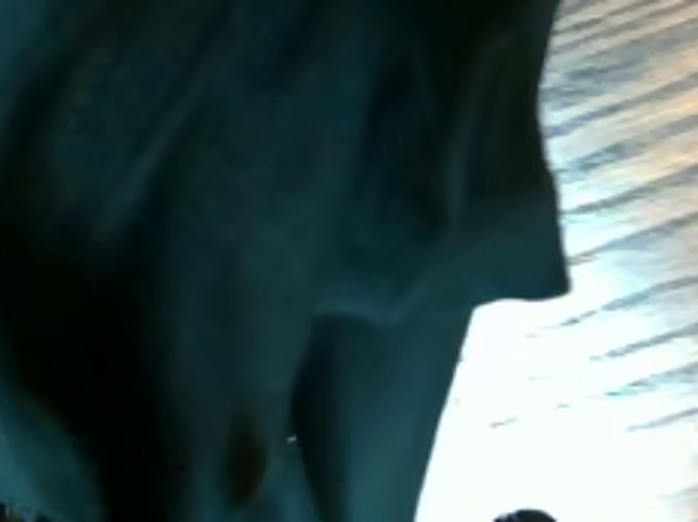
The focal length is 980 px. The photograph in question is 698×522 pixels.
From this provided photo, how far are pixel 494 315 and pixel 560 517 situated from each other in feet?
0.168

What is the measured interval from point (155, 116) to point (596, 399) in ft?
0.329

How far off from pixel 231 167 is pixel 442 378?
63mm

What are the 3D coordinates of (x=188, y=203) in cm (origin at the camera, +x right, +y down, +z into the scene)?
(-2.6, -0.9, 15.6)

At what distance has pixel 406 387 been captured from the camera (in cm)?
19.0

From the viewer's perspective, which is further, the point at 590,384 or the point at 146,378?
the point at 590,384

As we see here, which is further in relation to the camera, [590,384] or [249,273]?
[590,384]

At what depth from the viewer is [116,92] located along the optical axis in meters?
0.148

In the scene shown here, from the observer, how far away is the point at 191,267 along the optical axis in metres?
0.160

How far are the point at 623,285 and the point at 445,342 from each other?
0.033 meters

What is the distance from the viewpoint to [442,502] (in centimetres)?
20.8

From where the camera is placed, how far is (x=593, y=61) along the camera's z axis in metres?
0.160

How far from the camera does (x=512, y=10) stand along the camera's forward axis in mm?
150

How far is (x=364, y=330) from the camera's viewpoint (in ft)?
0.588

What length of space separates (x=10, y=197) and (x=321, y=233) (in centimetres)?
5.1

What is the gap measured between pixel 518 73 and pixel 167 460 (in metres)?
0.089

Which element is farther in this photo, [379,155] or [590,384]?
[590,384]

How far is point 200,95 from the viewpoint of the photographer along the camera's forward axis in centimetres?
14.9

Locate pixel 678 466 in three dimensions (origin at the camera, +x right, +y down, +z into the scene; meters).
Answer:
(0.063, 0.040, 0.200)

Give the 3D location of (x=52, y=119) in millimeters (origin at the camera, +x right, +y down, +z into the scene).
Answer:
(-47, -22, 150)

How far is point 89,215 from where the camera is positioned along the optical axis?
0.158 metres
